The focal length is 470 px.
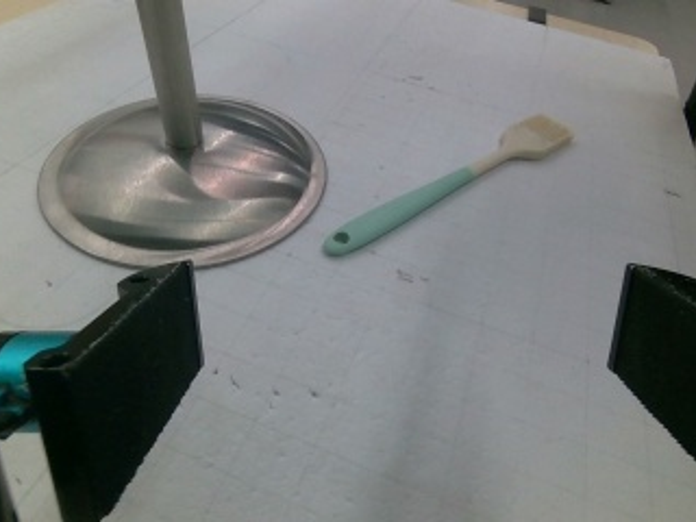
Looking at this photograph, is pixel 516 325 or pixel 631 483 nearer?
pixel 631 483

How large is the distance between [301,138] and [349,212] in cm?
6.5

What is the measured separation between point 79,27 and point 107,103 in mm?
116

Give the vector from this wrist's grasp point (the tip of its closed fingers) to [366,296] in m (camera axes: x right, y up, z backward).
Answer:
(-0.004, -0.009, -0.103)

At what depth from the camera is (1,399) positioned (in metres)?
0.068

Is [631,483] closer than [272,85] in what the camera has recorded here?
Yes

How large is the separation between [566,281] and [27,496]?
23.6 cm

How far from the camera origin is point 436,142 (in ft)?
1.006

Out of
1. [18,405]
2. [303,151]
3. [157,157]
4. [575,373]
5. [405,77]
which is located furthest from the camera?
[405,77]

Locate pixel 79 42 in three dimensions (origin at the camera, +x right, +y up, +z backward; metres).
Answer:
(-0.197, 0.160, -0.347)

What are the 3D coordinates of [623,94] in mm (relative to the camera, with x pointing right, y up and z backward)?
(228, 138, -382)

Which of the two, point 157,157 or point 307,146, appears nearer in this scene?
point 157,157

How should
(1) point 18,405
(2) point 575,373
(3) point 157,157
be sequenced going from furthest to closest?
(3) point 157,157 > (2) point 575,373 > (1) point 18,405

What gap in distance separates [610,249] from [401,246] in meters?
0.118

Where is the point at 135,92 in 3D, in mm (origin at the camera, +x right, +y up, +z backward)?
(-139, 110, -310)

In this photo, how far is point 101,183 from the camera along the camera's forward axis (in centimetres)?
24.4

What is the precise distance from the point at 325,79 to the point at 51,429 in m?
0.326

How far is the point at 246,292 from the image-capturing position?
0.211m

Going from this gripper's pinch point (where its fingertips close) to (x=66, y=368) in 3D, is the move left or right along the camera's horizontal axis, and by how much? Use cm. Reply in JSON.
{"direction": "left", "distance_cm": 4.7}

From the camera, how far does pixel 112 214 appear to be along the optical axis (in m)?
0.230

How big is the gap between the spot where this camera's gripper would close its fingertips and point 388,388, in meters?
0.085

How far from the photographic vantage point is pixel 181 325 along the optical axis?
9.0 cm

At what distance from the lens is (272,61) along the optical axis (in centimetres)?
35.7

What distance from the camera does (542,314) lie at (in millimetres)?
220

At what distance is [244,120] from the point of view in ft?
0.969

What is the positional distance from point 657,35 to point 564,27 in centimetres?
234.3

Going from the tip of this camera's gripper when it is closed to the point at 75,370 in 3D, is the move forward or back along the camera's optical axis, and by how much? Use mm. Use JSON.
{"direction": "back", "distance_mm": 53}
